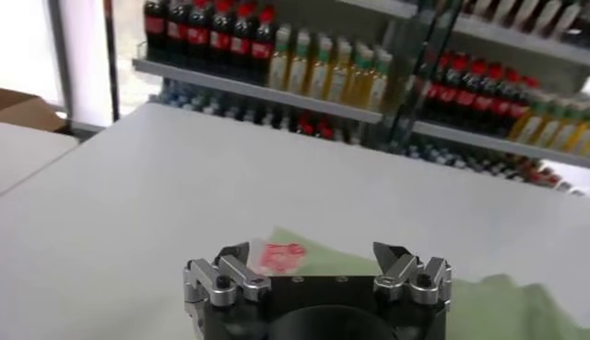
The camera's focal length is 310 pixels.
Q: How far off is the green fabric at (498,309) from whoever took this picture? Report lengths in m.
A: 0.309 m.
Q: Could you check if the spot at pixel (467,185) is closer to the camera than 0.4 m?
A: No.
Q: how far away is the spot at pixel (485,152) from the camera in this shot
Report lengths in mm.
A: 1410 mm.
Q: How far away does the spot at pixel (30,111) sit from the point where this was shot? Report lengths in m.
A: 1.559 m.
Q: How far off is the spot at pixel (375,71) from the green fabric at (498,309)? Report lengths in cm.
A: 91.9 cm.
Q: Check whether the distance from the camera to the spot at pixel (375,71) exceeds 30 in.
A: Yes.
